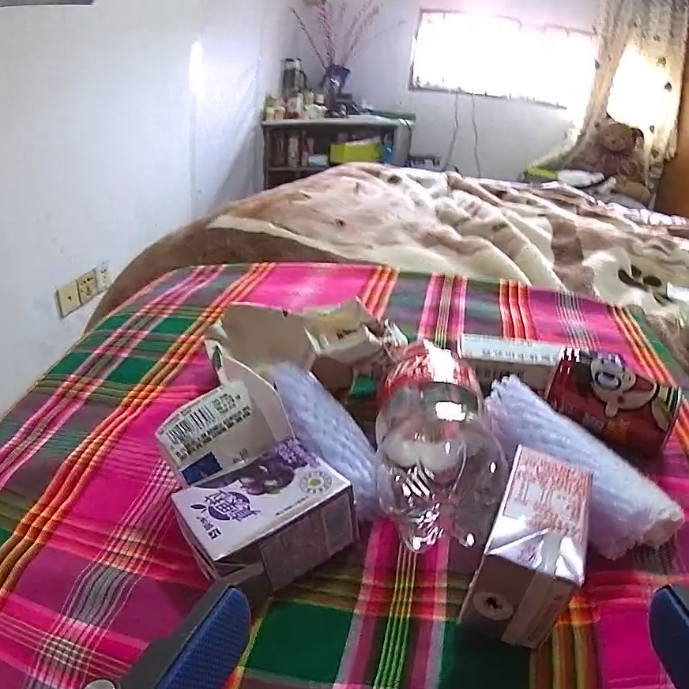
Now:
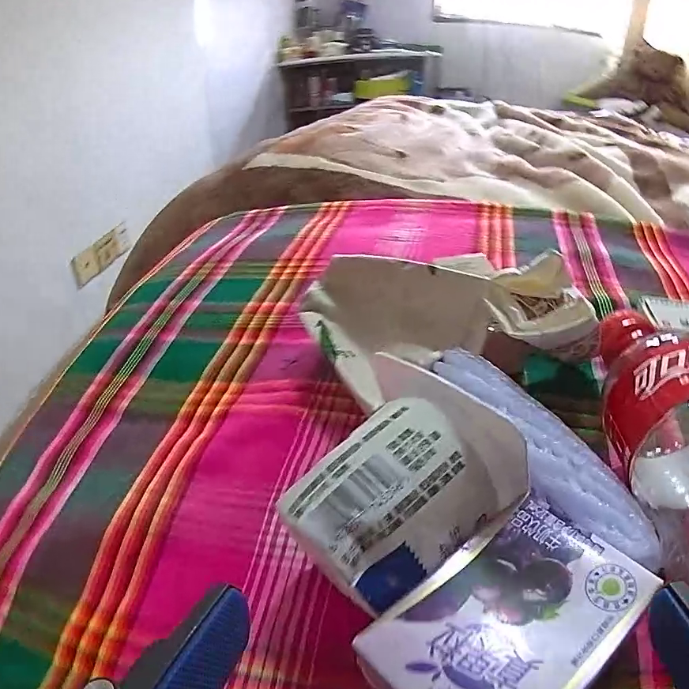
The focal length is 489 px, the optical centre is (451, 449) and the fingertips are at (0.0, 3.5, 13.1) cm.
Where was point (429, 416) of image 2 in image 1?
[239, 388]
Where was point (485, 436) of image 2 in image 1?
[265, 400]
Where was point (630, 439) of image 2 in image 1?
[380, 417]
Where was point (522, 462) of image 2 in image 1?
[282, 416]
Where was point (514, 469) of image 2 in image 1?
[279, 420]
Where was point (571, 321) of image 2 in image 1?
[353, 342]
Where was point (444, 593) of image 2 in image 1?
[224, 478]
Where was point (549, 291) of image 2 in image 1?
[353, 325]
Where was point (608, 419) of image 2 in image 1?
[377, 409]
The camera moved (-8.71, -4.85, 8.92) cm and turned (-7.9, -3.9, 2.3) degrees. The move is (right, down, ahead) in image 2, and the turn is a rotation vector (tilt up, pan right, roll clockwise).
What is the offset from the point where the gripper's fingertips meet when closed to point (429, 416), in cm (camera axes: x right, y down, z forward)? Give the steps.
Same point in image 1: (239, 388)
Lens distortion: too large to triangulate
Estimated depth ≈ 13.9 cm
Right of the camera = (x - centre x) · depth / focal length = (429 - 451) · 13.9 / 489 = -0.6 cm
Down from the camera = (y - centre y) · depth / focal length = (416 - 449) · 13.9 / 489 = -0.9 cm
Offset = (right, down, depth) - fingertips = (-0.6, -0.9, 13.9) - (0.0, 3.5, 13.1) = (-0.6, -4.4, 0.8) cm
Between the fingers? no
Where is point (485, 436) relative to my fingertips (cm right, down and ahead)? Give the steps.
Same point in image 1: (265, 400)
Lens distortion: too large to triangulate
Estimated depth ≈ 13.7 cm
Right of the camera = (x - centre x) · depth / focal length = (485 - 451) · 13.7 / 489 = 1.0 cm
Down from the camera = (y - centre y) · depth / focal length = (436 - 449) · 13.7 / 489 = -0.4 cm
Offset = (right, down, depth) - fingertips = (1.0, -0.4, 13.7) - (0.0, 3.5, 13.1) = (1.0, -3.9, 0.6) cm
Between the fingers? no
